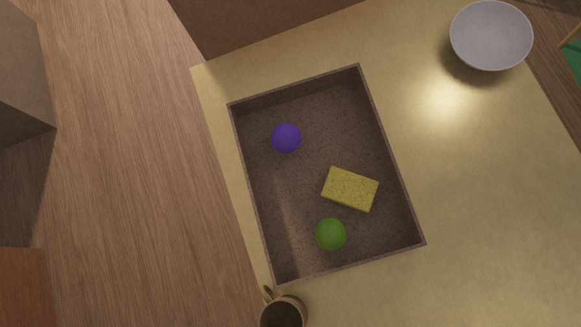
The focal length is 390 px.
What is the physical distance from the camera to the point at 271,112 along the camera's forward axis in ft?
2.986

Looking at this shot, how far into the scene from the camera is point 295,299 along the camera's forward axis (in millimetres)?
756

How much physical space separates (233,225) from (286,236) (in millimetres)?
953

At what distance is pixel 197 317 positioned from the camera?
5.475 feet

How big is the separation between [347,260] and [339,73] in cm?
39.7

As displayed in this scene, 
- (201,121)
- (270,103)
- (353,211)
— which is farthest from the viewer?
(201,121)

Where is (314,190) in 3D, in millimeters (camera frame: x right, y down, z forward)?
(53, 59, 854)

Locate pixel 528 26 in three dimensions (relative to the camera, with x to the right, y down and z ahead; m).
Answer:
(0.513, -0.295, 0.843)

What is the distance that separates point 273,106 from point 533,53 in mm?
1498

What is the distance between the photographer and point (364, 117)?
88.3cm

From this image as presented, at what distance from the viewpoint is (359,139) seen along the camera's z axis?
871 mm

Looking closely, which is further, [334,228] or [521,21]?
[521,21]

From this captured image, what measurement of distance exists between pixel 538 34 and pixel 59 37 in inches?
94.83

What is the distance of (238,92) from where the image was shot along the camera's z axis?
0.935 m

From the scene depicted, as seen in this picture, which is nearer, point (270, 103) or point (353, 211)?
point (353, 211)

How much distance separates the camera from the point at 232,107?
0.859 m

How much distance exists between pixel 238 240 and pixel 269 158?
0.935m

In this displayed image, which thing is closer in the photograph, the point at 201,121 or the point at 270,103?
the point at 270,103

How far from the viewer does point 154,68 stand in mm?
1993

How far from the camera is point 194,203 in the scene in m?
1.794

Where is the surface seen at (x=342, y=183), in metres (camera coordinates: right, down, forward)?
(0.109, 0.041, 0.819)

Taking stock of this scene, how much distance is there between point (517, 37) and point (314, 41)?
45.3cm

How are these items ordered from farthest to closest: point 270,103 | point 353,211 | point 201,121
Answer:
1. point 201,121
2. point 270,103
3. point 353,211
